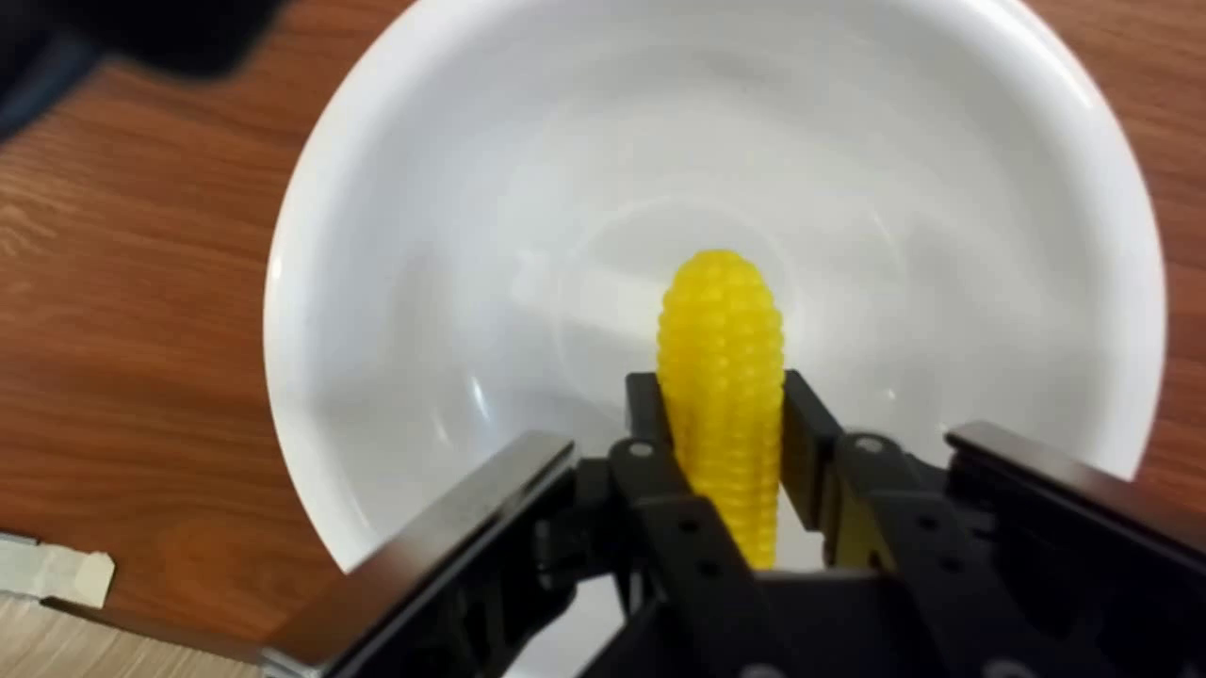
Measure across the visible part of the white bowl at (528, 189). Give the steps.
Physical size ≈ 20.8 cm
Edges: (265, 300), (1147, 193)
Size in the image = sqrt((1147 - 265)^2 + (300 - 193)^2) = 888 px
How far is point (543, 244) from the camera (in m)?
0.227
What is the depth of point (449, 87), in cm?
16.8
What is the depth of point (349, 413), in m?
0.185
